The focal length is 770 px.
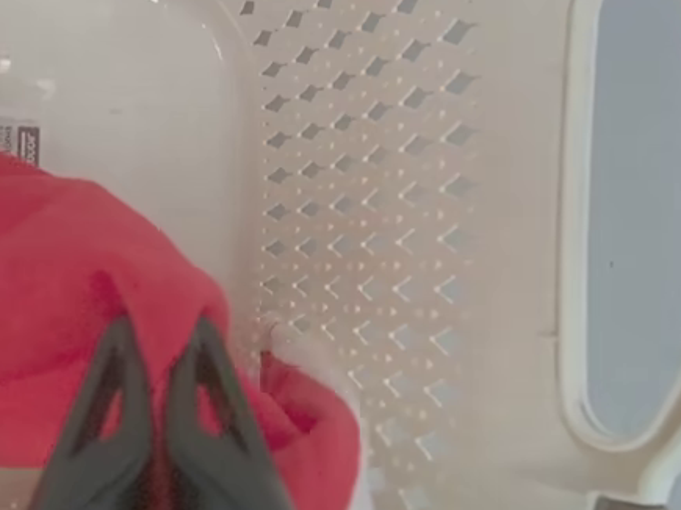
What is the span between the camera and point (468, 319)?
16.7 cm

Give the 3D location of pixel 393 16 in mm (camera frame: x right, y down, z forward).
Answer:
(12, -54, 176)

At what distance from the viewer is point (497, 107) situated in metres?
0.160

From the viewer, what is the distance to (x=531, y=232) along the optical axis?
15.6 centimetres

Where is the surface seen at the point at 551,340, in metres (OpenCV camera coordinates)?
(0.038, 0.015, 0.152)

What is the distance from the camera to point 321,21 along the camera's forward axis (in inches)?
7.49

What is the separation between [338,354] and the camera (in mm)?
192

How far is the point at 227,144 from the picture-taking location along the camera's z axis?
0.740 feet

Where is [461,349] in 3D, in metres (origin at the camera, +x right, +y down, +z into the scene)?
(0.024, 0.020, 0.168)

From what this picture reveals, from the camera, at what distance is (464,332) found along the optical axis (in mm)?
168

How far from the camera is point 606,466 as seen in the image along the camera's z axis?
14.1 cm

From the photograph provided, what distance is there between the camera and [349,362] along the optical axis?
18.9cm
